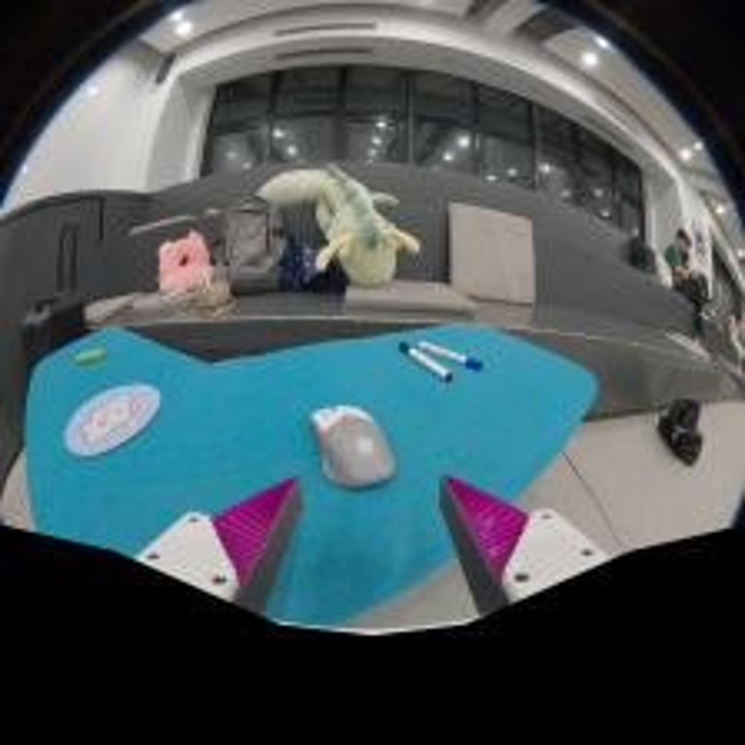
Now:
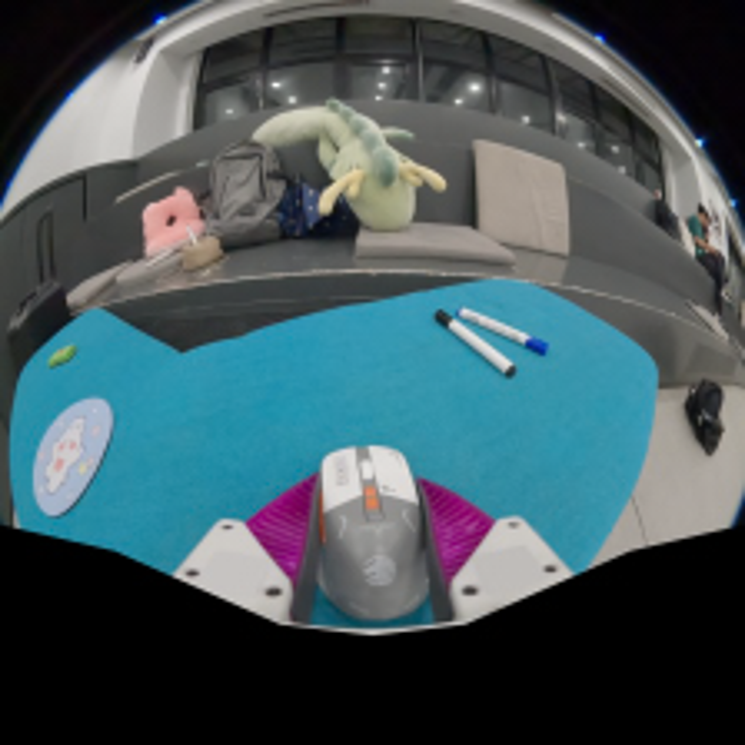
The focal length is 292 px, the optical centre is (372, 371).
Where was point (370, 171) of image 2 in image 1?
[359, 235]
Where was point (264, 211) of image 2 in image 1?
[268, 264]
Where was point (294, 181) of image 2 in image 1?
[295, 239]
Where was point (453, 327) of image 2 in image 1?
[411, 353]
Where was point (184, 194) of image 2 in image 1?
[196, 238]
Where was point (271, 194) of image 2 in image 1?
[274, 249]
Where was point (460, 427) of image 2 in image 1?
[407, 404]
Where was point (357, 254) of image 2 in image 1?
[345, 305]
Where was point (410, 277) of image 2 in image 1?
[386, 324]
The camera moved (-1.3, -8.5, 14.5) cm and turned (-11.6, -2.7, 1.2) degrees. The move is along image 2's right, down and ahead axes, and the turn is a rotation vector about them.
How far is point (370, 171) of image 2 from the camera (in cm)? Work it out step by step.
Same point in image 1: (359, 235)
Lens distortion: too large to triangulate
Estimated depth ≈ 69.9 cm
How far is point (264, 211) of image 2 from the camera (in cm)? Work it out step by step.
Same point in image 1: (268, 264)
Lens distortion: too large to triangulate
Estimated depth ≈ 86.5 cm
